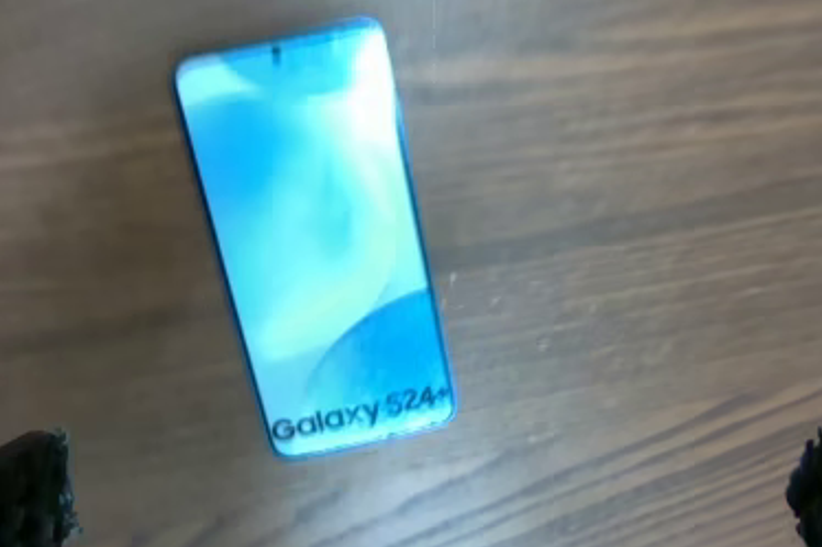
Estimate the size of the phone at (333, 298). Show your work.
Real span ≈ 15.5 cm
Edge pixels: (274, 42), (367, 442)
Span in pixels = sqrt((367 - 274)^2 + (442 - 42)^2) = 411 px
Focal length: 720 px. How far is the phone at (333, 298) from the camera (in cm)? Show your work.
Distance from the camera = focal length * real span / span in pixels = 720 * 15.5 / 411 = 27.2 cm
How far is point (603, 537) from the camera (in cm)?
31.7
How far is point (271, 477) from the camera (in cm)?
28.9
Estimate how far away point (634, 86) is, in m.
0.274
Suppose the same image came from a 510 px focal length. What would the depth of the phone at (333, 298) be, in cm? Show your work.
Distance from the camera = focal length * real span / span in pixels = 510 * 15.5 / 411 = 19.2 cm
